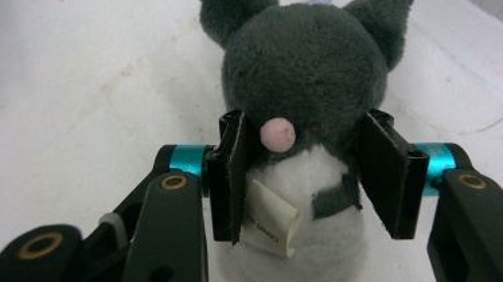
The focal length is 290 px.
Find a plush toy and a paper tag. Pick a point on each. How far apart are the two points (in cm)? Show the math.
Plush toy: at (304, 81), depth ≈ 8.6 cm
Paper tag: at (271, 224), depth ≈ 8.3 cm
Gap across the image ≈ 4.3 cm
Depth gap = 8.6 - 8.3 = 0.3 cm
Straight-line distance = √(gap across the image² + depth gap²) = √(4.3² + 0.3²) = 4.3 cm
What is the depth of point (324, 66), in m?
0.087
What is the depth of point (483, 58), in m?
0.144
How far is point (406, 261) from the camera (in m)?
0.123
